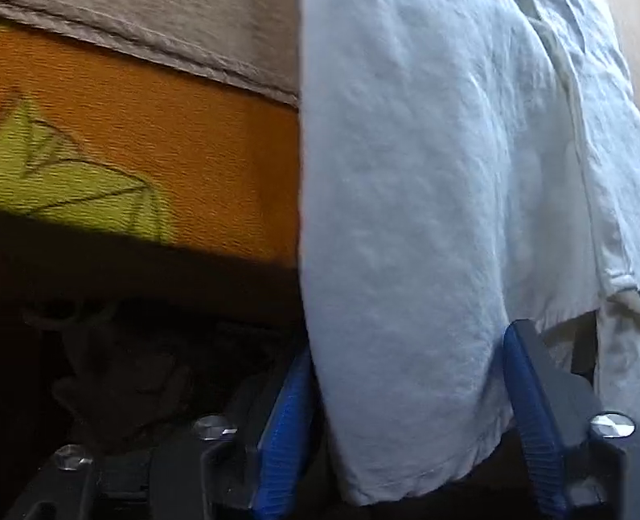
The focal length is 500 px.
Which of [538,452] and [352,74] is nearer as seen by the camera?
[538,452]

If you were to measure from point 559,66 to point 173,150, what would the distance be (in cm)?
12.9

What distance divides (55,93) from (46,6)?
0.020 m

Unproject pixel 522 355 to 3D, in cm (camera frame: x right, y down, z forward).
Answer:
(4.2, 2.1, 9.8)

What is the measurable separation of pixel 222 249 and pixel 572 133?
0.117 m

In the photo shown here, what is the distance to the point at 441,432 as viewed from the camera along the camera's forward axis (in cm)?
10.1

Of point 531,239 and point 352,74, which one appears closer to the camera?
point 352,74

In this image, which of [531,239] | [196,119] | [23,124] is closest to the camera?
[23,124]

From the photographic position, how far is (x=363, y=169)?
0.329ft

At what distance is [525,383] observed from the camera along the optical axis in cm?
9.2

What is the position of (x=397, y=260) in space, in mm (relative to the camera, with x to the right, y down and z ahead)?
(16, 0, 100)

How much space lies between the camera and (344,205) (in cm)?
9.9

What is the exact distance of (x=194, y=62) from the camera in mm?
99

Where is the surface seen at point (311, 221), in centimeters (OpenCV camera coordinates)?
(-0.2, -0.8, 10.0)

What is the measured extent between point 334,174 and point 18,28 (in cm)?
7.2

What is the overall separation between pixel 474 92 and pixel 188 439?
0.096 metres

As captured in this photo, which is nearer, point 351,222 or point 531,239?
point 351,222

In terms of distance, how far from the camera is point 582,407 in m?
0.080

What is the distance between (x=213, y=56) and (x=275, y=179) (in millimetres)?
31

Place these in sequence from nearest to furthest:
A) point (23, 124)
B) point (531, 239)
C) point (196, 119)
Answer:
point (23, 124), point (196, 119), point (531, 239)

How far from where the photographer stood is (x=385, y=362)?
0.324 ft

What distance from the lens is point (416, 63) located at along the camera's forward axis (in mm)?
104

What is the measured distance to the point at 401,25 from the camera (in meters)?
0.104
